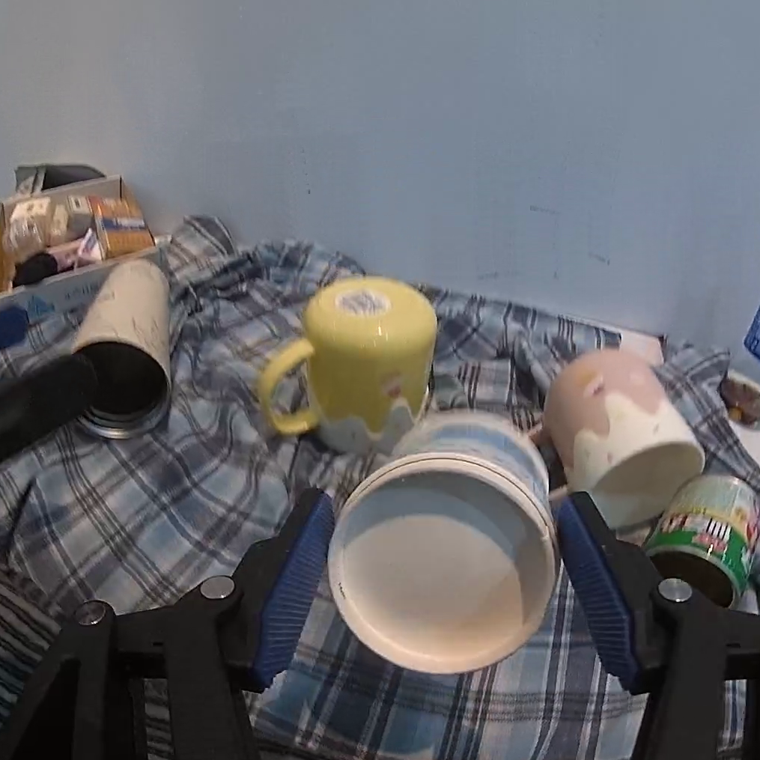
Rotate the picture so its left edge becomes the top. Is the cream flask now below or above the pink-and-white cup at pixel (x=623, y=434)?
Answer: above
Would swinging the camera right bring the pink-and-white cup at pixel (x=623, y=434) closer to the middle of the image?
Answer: yes
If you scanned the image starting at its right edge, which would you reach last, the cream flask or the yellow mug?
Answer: the cream flask
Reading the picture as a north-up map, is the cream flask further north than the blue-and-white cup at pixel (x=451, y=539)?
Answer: yes
